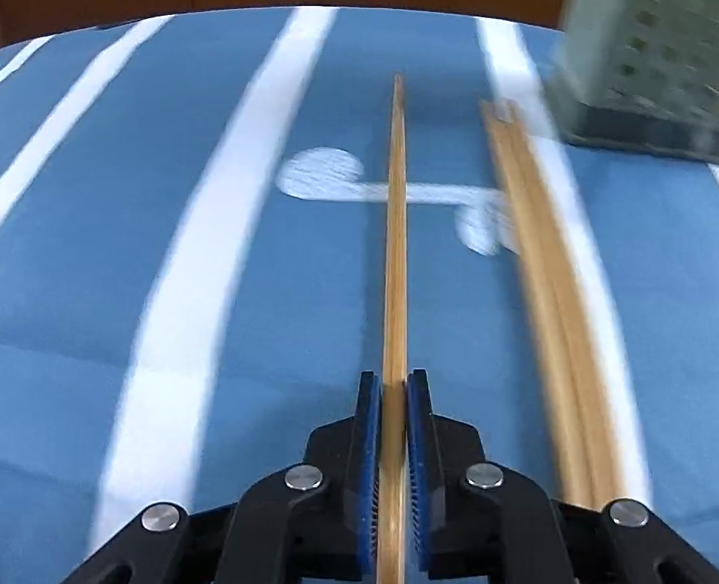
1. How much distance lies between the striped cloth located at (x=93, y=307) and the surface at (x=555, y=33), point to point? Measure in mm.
About 344 millimetres apart.
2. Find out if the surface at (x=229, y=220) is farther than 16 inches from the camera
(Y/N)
N
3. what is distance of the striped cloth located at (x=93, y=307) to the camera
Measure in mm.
Estimated at 150 millimetres.
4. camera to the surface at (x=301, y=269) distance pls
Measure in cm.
Approximately 16.0 centimetres.
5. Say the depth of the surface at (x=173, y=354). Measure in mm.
It's roughly 140 millimetres from the lens.
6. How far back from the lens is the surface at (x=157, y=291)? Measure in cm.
About 15.4 centimetres.
